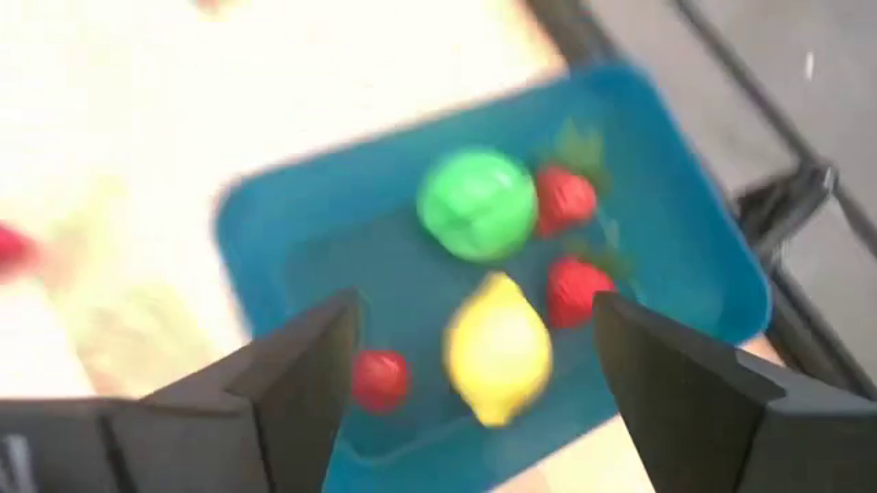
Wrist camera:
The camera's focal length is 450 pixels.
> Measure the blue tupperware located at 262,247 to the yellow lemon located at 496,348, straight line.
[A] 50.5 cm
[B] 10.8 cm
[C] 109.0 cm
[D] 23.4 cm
[B] 10.8 cm
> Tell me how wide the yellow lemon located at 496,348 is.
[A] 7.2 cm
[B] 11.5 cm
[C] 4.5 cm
[C] 4.5 cm
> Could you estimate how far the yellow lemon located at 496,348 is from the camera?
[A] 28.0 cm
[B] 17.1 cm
[B] 17.1 cm
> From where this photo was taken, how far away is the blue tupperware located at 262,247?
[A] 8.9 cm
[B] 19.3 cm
[B] 19.3 cm
